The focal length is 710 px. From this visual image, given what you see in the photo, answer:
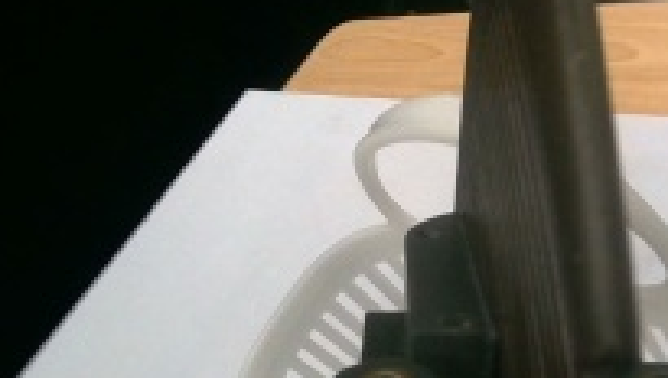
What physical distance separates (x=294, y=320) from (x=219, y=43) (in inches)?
44.36

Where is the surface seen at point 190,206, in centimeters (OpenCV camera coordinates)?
(-9.5, 1.3, 49.3)

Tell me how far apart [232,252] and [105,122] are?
0.812 meters

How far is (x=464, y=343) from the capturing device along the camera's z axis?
8.3 centimetres

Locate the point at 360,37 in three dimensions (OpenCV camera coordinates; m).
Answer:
(0.022, -0.115, 0.554)

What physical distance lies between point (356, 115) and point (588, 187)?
15.17 inches

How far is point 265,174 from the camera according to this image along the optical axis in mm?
463

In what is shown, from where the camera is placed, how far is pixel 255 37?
52.36 inches

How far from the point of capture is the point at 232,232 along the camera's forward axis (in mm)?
439

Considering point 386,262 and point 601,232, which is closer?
point 601,232

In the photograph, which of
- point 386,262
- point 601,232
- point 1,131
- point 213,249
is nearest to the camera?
point 601,232

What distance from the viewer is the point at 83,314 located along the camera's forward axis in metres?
0.484

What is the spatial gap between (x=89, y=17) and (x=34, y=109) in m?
0.163

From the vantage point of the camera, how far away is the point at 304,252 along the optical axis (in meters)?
0.383

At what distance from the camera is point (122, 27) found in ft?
3.856

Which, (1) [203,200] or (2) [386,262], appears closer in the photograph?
(2) [386,262]

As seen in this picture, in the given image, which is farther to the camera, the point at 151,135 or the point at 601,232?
the point at 151,135

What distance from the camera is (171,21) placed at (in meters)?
1.227

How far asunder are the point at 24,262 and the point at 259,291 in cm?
83.8

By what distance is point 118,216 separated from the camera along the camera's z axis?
1.196m

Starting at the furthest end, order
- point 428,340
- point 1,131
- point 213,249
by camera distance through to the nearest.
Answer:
point 1,131, point 213,249, point 428,340

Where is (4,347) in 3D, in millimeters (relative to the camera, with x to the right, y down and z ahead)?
(-487, 238, 1103)

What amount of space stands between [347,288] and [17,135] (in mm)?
991
